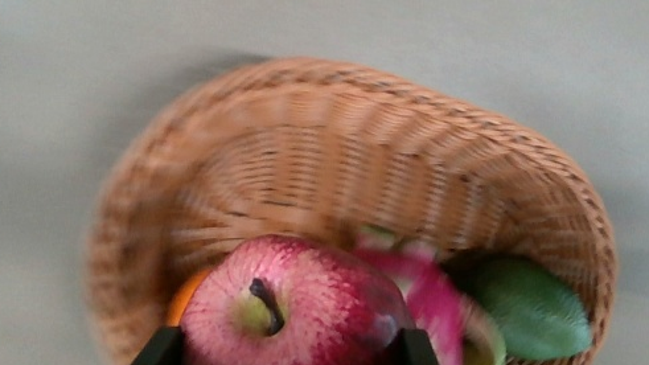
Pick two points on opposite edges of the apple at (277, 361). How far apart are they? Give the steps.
Actual size ≈ 6.0 cm
Edge pixels: (184, 361), (399, 361)
Size in the image = 399 − 184 = 215 px
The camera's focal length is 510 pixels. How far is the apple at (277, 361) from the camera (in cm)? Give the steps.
Depth = focal length × actual size / size in the image = 510 × 6.0 / 215 = 14.2 cm
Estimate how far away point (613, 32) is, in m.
0.384
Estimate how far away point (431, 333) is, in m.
0.288
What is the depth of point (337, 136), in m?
0.330
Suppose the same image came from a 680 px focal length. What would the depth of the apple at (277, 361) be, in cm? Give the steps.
Depth = focal length × actual size / size in the image = 680 × 6.0 / 215 = 19.0 cm
